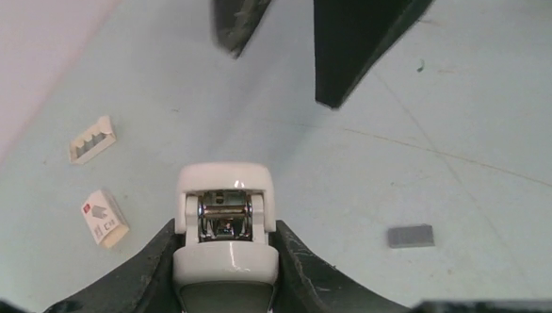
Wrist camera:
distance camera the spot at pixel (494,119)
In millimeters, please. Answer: 299 millimeters
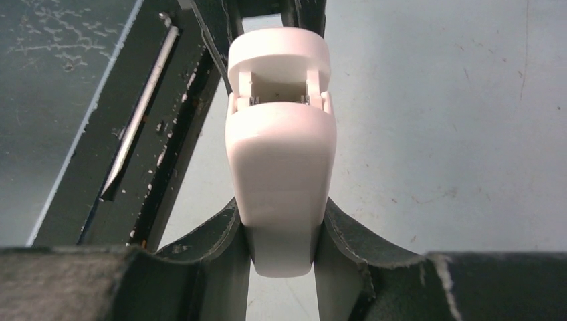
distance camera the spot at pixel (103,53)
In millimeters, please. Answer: 382 millimeters
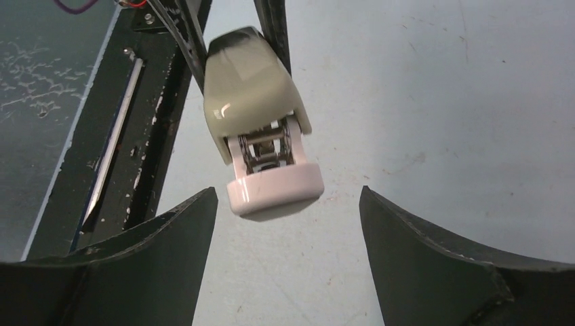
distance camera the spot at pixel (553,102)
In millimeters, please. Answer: 257 millimeters
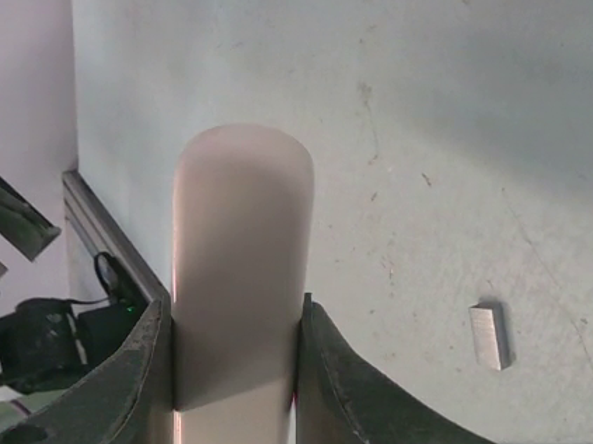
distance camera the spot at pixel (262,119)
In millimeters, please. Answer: 385 millimeters
